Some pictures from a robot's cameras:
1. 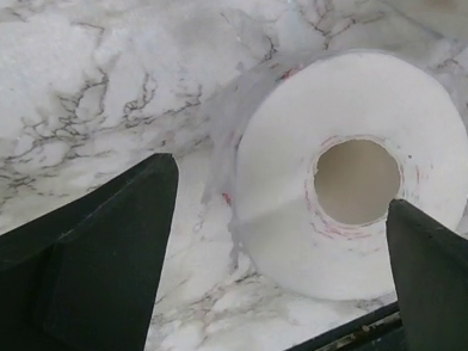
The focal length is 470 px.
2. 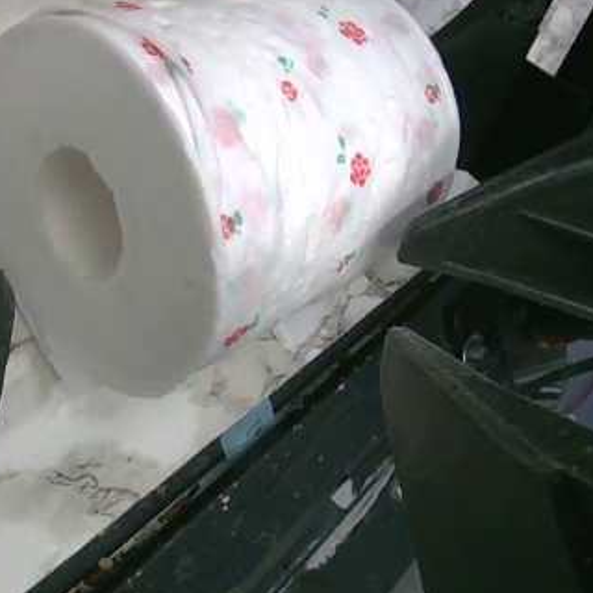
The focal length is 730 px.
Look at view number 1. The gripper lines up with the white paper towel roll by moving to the right.
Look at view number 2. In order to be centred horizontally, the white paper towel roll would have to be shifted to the right.
